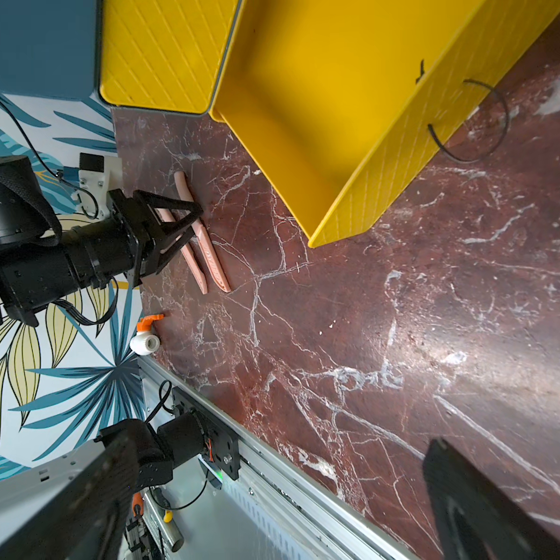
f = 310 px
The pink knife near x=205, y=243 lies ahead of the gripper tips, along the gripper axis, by 31.2 cm.
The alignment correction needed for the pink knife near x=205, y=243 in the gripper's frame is 9.4 cm to the left and 5.8 cm down.
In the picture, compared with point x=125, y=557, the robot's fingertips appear higher.
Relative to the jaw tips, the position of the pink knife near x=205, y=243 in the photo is higher.
